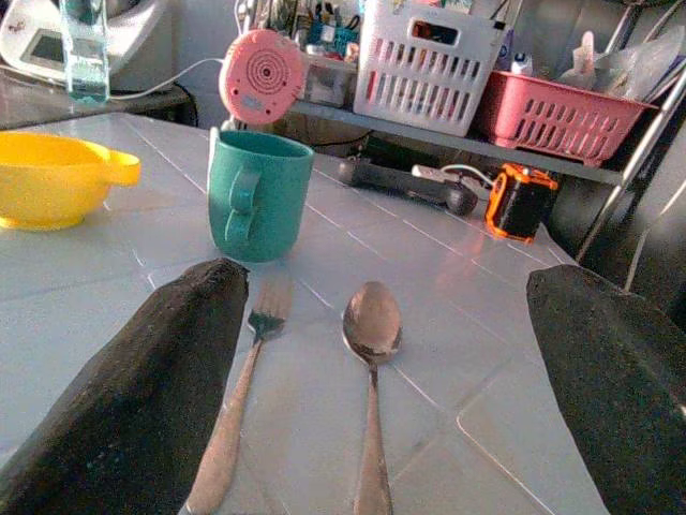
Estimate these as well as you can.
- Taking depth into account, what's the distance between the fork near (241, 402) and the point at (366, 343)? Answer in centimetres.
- 8.6 centimetres
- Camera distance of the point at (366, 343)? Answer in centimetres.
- 27.0 centimetres
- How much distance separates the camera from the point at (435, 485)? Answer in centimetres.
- 20.1 centimetres
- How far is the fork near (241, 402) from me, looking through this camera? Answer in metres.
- 0.218 metres
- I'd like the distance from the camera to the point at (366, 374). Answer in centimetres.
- 26.0 centimetres
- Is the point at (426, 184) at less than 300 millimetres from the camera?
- no
